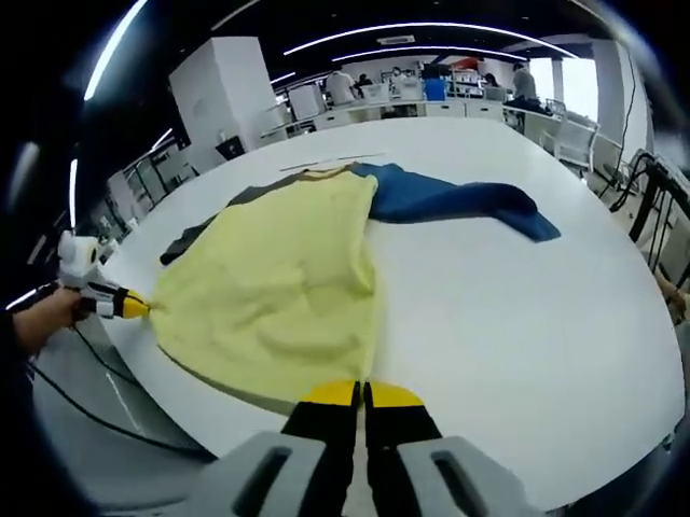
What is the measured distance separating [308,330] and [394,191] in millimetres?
233

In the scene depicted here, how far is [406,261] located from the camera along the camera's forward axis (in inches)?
8.35

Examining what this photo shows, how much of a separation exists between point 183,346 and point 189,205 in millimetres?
751

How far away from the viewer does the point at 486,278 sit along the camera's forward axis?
0.577ft

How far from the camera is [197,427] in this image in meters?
0.125

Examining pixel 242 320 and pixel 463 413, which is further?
pixel 242 320

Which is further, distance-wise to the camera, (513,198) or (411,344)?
(513,198)

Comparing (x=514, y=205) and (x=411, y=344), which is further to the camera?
(x=514, y=205)

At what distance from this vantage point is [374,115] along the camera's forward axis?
3.704m

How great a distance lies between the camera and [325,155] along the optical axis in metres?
0.559

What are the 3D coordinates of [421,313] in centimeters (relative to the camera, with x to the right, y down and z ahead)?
(4.9, 3.0, 16.8)

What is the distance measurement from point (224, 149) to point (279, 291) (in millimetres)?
2885

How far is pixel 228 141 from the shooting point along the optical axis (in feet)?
6.838

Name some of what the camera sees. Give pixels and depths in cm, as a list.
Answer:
- white table (519, 313): 14.4 cm

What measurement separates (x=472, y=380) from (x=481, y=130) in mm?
772

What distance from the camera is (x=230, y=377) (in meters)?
0.147

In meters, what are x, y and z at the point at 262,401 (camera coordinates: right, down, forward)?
(-0.067, 0.090, 0.134)

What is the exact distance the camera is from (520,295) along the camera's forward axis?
15.5 centimetres
